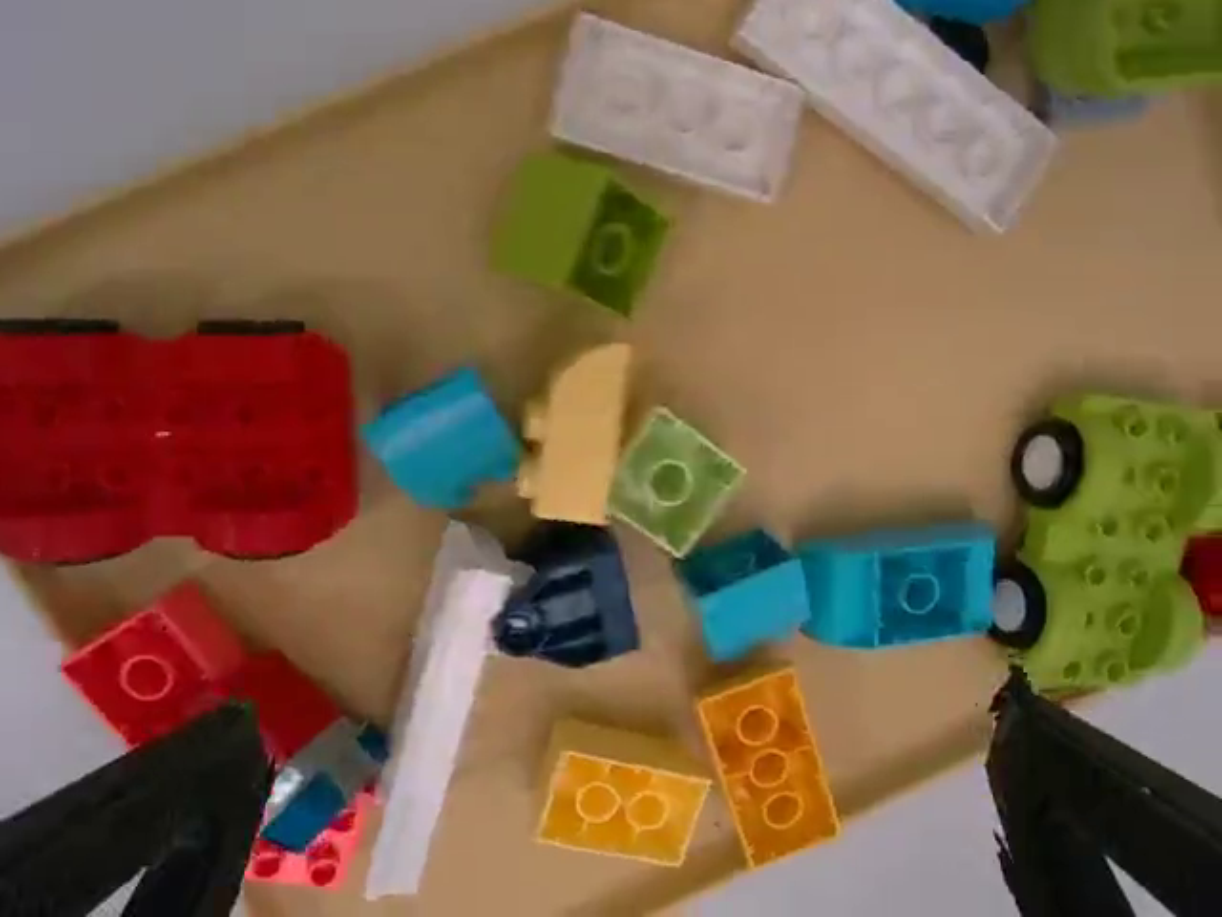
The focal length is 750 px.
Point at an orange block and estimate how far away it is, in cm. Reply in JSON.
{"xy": [768, 763], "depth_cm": 23.6}
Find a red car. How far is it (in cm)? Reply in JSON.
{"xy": [172, 444], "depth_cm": 18.4}
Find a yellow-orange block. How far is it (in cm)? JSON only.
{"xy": [625, 793], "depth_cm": 22.8}
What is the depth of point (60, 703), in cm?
22.3
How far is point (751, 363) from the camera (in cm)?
23.0
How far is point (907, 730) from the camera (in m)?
0.263
